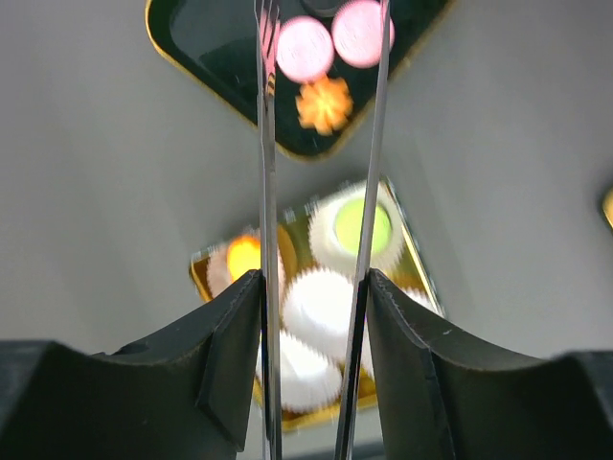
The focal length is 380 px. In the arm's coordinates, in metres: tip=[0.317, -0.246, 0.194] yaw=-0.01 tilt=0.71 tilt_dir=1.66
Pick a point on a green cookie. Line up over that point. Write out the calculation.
Green cookie: pixel (363, 223)
Going straight down, the gripper lands at: (332, 224)
Error right in the picture ≈ 0.024 m
Error up in the picture ≈ 0.000 m
Picture right, in the arm's axes = (cos(yaw), sin(yaw)) = (cos(-0.01), sin(-0.01)) = (1.000, -0.010)
Picture up, in the arm's axes = (-sin(yaw), cos(yaw)) = (0.010, 1.000)
Move = error right · picture right + error up · picture up = 0.024 · (1.000, -0.010) + 0.000 · (0.010, 1.000) = (0.024, 0.000) m
New position = tip + move = (0.317, -0.246) + (0.024, 0.000) = (0.341, -0.246) m
Distance to move = √(0.024² + 0.000²) = 0.024 m
Lined up before moving (within 0.02 m)? 0.024 ≥ 0.02, so no
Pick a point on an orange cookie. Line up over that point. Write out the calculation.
Orange cookie: pixel (243, 257)
Going straight down, the gripper lands at: (332, 224)
Error right in the picture ≈ -0.072 m
Error up in the picture ≈ -0.028 m
Picture right, in the arm's axes = (cos(yaw), sin(yaw)) = (cos(-0.01), sin(-0.01)) = (1.000, -0.010)
Picture up, in the arm's axes = (-sin(yaw), cos(yaw)) = (0.010, 1.000)
Move = error right · picture right + error up · picture up = -0.072 · (1.000, -0.010) + (-0.028) · (0.010, 1.000) = (-0.072, -0.027) m
New position = tip + move = (0.317, -0.246) + (-0.072, -0.027) = (0.245, -0.273) m
Distance to move = √((-0.072)² + (-0.027)²) = 0.077 m
Lined up before moving (within 0.02 m)? 0.077 ≥ 0.02, so no
